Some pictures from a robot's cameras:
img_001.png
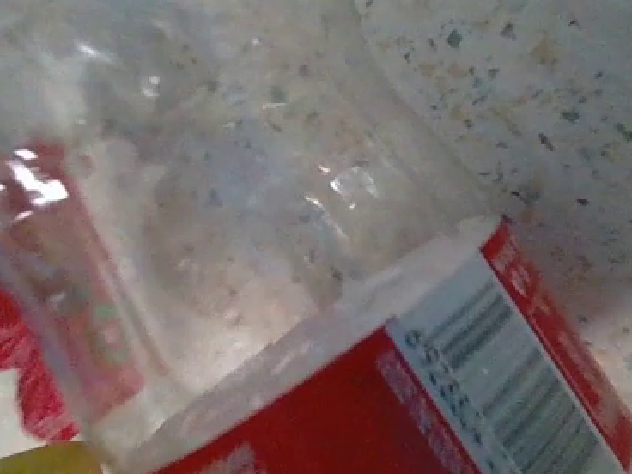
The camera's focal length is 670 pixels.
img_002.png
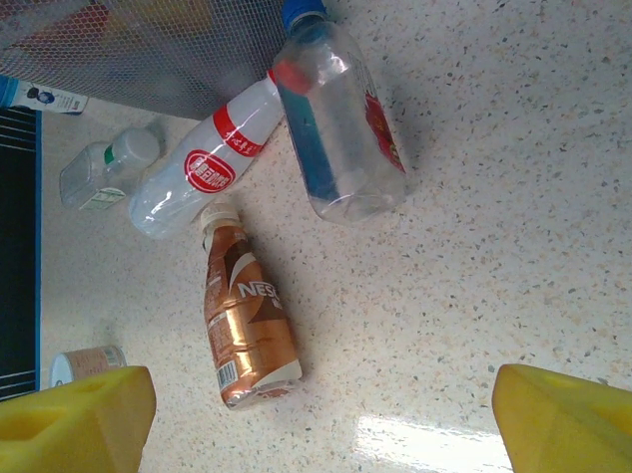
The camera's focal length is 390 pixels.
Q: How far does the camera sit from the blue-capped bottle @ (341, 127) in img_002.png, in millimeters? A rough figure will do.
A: 218
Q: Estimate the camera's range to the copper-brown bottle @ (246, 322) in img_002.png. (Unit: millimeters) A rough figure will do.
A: 268
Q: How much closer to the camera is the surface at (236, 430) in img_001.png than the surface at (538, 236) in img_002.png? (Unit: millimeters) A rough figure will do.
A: 137
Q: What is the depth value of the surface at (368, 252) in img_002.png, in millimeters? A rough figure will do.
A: 267
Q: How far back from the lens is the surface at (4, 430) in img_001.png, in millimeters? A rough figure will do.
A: 170
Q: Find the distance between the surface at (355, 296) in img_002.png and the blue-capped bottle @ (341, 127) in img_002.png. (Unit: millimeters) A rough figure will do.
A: 116
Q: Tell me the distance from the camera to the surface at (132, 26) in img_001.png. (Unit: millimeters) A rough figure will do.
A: 124
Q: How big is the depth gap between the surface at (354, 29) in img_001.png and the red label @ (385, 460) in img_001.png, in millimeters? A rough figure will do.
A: 51
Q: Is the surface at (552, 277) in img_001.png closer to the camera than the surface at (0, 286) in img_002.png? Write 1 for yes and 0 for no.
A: 1
